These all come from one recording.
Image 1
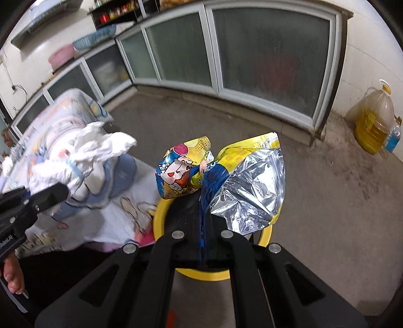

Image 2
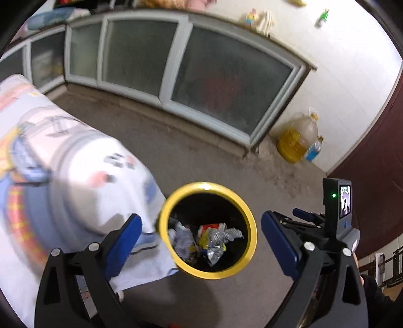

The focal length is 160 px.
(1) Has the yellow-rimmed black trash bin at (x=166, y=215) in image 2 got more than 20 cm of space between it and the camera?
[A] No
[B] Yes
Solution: B
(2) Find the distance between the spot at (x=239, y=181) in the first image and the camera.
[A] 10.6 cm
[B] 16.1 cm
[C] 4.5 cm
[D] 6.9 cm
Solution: A
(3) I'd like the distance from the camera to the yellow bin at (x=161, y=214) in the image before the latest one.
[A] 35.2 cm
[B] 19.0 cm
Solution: A
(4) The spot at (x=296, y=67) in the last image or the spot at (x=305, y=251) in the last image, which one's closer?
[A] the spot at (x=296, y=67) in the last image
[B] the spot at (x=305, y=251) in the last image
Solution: B
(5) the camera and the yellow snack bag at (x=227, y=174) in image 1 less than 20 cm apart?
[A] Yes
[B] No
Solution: A
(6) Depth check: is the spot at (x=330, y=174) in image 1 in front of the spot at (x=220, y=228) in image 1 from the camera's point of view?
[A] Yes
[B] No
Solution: B
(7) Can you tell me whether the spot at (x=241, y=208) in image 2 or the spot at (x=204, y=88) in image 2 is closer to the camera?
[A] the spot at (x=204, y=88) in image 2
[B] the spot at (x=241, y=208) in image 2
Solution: B
